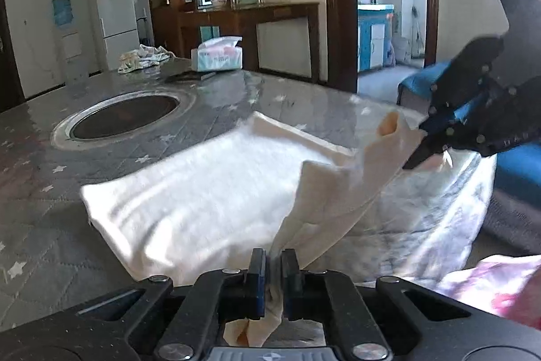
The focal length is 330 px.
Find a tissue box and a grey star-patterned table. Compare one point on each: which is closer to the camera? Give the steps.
Tissue box: pixel (217, 53), depth ≈ 78.9 cm
Grey star-patterned table: pixel (30, 202), depth ≈ 35.9 cm
Comparison: 35.9 < 78.9
Closer to the camera: grey star-patterned table
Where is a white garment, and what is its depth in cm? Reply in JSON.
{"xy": [200, 192], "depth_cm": 34.7}
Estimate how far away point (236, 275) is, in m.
0.106
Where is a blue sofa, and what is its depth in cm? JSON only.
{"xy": [539, 170], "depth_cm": 89.7}
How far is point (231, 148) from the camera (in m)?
0.433
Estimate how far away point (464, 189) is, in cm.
32.8
